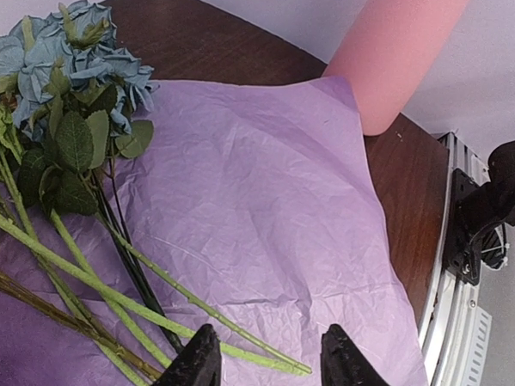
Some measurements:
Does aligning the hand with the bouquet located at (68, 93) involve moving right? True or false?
false
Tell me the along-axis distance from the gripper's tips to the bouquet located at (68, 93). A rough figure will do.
16 centimeters
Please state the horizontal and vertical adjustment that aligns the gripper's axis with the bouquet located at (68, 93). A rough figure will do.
18 centimeters to the left and 8 centimeters up
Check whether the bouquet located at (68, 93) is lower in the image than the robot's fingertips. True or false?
false
